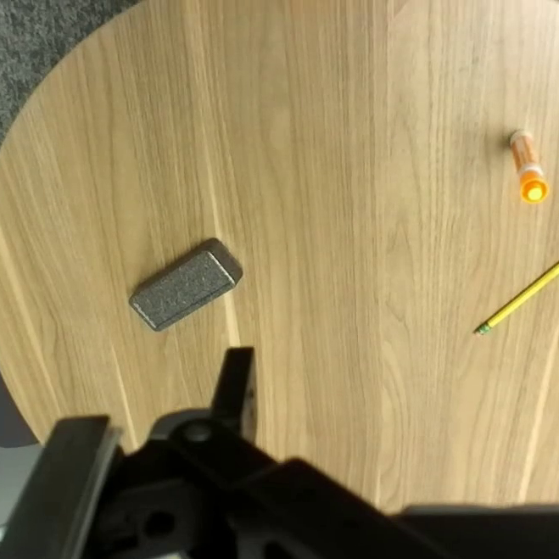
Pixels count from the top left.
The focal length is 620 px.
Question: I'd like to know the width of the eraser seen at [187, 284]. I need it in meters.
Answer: Around 0.057 m

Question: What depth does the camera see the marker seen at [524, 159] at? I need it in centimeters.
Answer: Around 50.0 cm

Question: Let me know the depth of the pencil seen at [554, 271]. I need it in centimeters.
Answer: Around 58.8 cm

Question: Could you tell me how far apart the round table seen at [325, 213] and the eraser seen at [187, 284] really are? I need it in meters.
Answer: Around 0.167 m

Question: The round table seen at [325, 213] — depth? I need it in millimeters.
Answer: Around 611 mm

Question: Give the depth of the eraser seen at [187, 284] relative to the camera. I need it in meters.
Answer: Around 0.656 m

